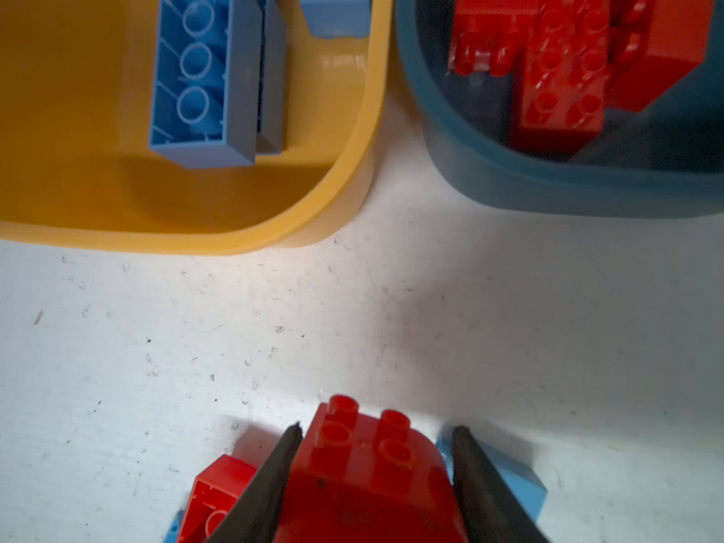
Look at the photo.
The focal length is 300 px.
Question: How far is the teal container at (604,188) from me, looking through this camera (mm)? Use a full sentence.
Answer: The distance between the lens and the teal container at (604,188) is 73 millimeters.

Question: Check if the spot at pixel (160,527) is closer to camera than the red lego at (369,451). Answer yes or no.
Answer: no

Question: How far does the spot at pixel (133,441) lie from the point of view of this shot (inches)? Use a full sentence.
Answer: The camera is separated from the spot at pixel (133,441) by 6.4 inches.

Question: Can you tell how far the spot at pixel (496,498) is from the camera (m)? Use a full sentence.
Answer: The spot at pixel (496,498) lies at roughly 0.061 meters from the camera.

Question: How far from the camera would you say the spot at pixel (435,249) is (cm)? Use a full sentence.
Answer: Relative to the camera, the spot at pixel (435,249) sits at a depth of 14.4 centimeters.

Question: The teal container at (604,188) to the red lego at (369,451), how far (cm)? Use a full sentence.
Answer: A straight line from the teal container at (604,188) to the red lego at (369,451) would be 8.5 centimeters long.

